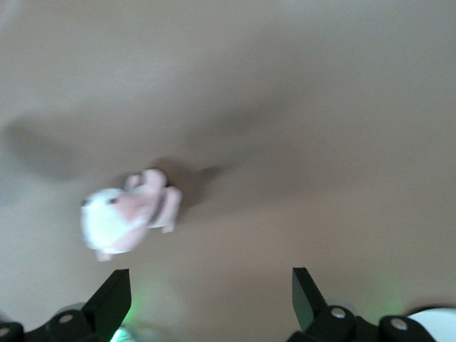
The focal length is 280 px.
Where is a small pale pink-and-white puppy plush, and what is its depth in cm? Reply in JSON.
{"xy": [117, 216], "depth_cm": 43.7}
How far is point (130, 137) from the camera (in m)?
0.544
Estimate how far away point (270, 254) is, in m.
0.610
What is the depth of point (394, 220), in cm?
48.3
